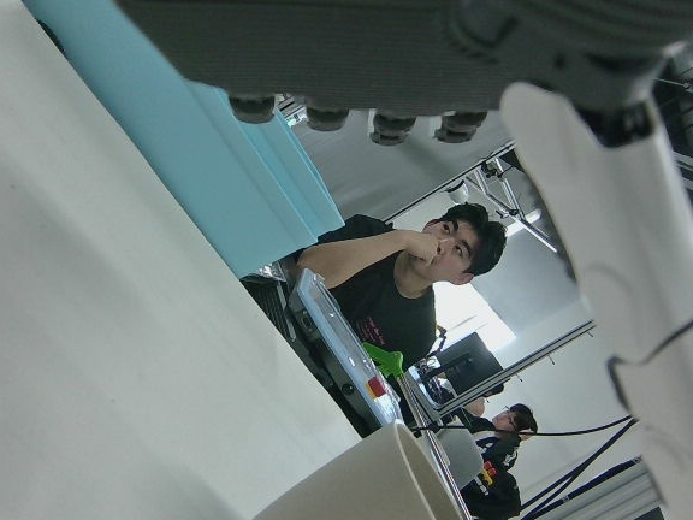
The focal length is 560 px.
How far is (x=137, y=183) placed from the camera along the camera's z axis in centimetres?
43.8

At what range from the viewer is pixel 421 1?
0.072 metres

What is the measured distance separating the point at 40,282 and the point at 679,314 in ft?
0.843

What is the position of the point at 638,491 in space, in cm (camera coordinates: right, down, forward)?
(39.0, 31.0, 75.6)

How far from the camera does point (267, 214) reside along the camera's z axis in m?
0.529

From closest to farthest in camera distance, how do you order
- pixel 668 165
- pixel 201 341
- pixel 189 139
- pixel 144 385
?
pixel 668 165, pixel 144 385, pixel 201 341, pixel 189 139

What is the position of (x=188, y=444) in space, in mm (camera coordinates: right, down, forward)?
(-84, 98, 295)

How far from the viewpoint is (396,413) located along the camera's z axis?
34.62 inches

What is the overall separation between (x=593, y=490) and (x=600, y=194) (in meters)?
0.836

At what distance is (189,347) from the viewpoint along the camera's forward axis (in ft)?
1.190

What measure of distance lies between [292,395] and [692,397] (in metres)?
0.459

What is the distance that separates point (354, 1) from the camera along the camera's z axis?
0.240 feet

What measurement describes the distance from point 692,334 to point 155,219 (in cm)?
41.0

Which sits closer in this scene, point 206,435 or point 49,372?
point 49,372

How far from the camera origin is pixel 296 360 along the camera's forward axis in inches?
23.22

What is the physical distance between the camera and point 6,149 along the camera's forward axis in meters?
0.287

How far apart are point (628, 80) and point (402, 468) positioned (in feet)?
0.607

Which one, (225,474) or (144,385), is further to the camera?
(225,474)

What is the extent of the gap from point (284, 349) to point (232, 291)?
0.092 m

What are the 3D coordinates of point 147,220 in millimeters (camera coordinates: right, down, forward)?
(-149, -29, 414)

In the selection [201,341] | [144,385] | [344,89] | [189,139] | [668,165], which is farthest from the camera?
[189,139]

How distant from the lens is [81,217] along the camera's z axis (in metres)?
0.322

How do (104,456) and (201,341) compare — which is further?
(201,341)
